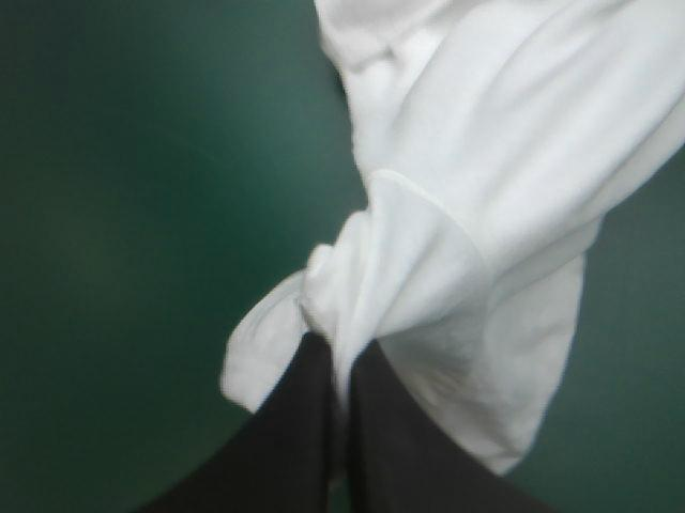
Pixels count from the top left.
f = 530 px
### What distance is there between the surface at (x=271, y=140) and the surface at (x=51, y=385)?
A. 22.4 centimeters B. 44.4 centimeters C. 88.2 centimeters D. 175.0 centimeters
A

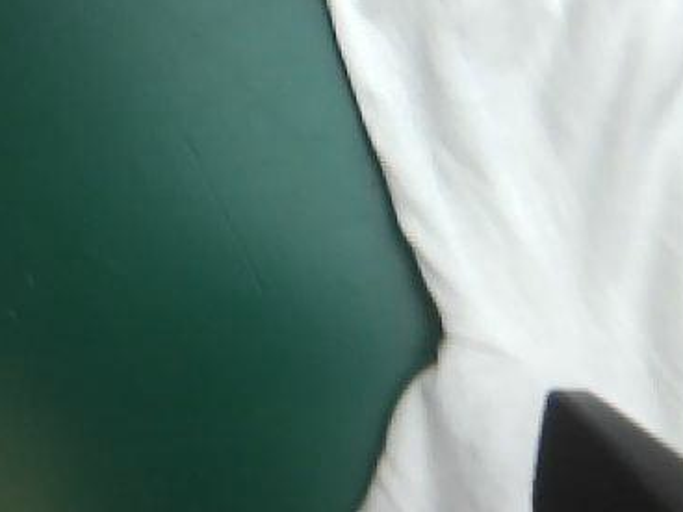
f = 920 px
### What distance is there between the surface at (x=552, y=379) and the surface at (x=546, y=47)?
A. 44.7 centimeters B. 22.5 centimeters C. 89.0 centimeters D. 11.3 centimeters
D

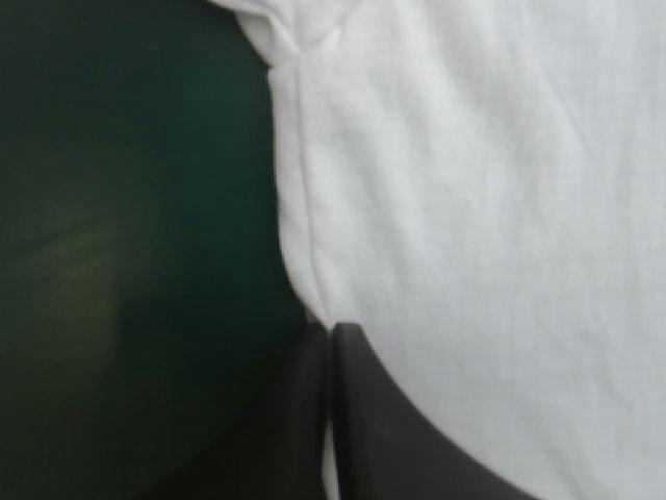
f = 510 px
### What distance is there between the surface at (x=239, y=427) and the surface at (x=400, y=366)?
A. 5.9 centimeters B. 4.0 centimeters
A

